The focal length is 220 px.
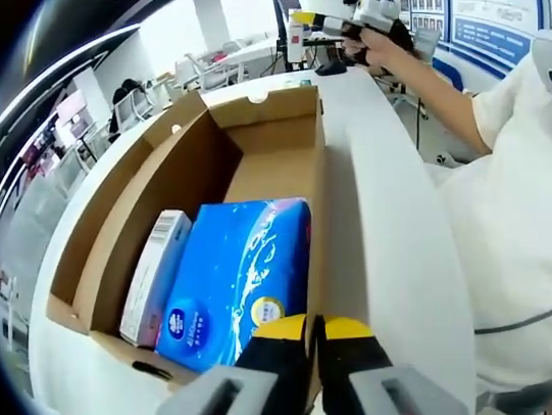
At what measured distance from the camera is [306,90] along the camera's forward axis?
0.230 metres

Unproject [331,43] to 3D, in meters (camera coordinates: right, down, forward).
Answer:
(0.162, -0.569, 0.565)

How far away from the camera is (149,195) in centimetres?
17.6

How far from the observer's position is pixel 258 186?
0.263m

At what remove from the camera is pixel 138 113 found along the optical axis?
2.692 metres

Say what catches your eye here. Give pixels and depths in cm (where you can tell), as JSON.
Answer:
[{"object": "open cardboard shoe box", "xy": [119, 229]}, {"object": "white table", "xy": [395, 209], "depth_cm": 20.0}, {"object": "slim white carton", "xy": [155, 275], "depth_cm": 13.9}, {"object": "blue tissue pack", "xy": [242, 275], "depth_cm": 12.7}]

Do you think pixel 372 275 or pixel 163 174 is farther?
pixel 163 174

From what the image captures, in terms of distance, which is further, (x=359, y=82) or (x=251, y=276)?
(x=359, y=82)

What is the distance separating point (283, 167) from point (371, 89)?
343mm

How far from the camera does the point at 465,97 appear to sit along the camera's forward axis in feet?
0.779

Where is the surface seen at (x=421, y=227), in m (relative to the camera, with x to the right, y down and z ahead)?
(0.144, 0.018, 0.177)

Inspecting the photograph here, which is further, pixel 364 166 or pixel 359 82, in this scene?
pixel 359 82

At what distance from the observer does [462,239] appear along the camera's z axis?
152mm

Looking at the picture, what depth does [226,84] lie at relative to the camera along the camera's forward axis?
2.552 metres

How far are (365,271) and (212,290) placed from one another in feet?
0.413

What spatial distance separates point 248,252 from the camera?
137mm

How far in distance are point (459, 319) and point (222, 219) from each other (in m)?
0.215

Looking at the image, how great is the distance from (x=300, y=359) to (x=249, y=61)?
249.5cm
